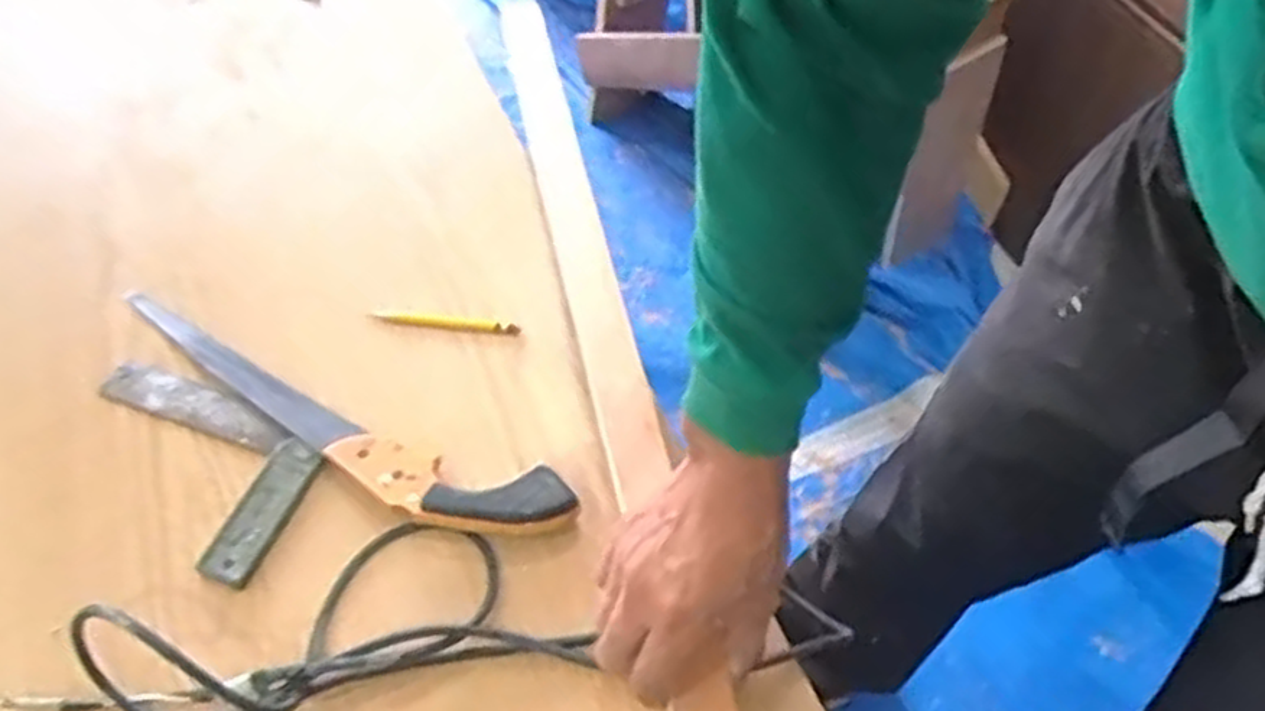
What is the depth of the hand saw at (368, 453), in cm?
70.7
